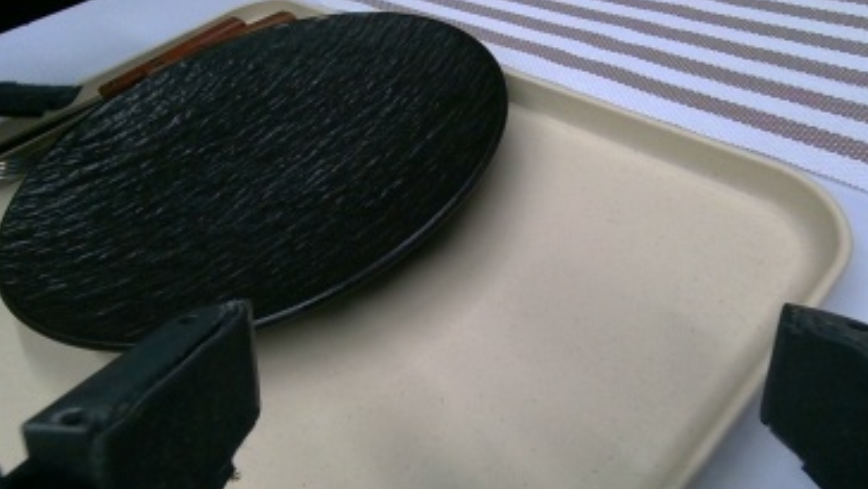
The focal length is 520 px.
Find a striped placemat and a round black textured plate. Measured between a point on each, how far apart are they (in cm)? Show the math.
Striped placemat: pixel (809, 77), depth ≈ 21.6 cm
Round black textured plate: pixel (265, 172), depth ≈ 21.4 cm
Difference in the image plane ≈ 23.1 cm
Depth difference = 21.6 − 21.4 = 0.2 cm
Straight-line distance = √(difference in the image plane² + depth difference²) = √(23.1² + 0.2²) = 23.1 cm
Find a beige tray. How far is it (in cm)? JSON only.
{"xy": [504, 399], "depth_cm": 14.4}
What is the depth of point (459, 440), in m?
0.139
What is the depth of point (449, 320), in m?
0.165
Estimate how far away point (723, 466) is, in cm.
12.6
